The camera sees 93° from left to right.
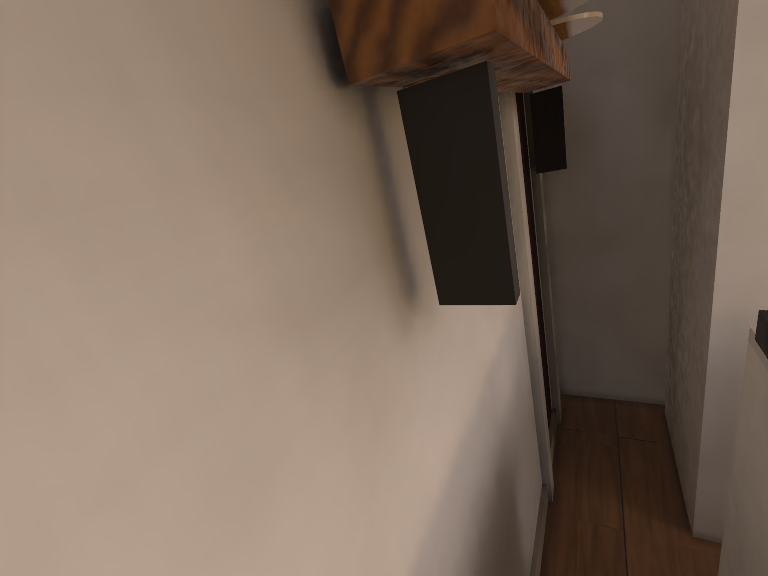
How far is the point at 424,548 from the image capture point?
0.49m

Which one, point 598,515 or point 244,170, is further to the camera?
point 598,515

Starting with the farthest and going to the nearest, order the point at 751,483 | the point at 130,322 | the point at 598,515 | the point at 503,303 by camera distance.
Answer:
the point at 598,515, the point at 751,483, the point at 503,303, the point at 130,322

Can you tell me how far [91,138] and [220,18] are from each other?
12.7 centimetres

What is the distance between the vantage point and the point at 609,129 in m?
1.38

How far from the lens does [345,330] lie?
35.0 cm

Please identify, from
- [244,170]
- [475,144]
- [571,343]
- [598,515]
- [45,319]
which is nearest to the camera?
[45,319]

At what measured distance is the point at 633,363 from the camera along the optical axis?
170.2 centimetres

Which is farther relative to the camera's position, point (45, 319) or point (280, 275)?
point (280, 275)

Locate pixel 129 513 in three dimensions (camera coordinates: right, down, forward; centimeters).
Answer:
(-13.0, 11.5, 18.8)

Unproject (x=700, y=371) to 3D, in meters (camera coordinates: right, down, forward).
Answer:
(0.900, 0.237, 1.044)

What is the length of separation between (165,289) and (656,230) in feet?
5.71

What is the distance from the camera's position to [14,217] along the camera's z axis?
6.05 inches

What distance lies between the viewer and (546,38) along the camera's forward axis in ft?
1.84

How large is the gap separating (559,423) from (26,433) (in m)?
1.98

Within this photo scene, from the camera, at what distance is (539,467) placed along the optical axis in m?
1.36

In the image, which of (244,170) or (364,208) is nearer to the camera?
(244,170)

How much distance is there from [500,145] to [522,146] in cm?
99.0

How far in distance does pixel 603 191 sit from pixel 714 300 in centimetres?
70.7

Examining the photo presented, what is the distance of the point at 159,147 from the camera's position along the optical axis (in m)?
0.21

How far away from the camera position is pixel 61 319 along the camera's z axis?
16.6 cm

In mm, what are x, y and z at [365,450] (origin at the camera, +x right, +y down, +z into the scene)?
(-19, 166, 374)

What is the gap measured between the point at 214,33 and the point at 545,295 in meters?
1.53
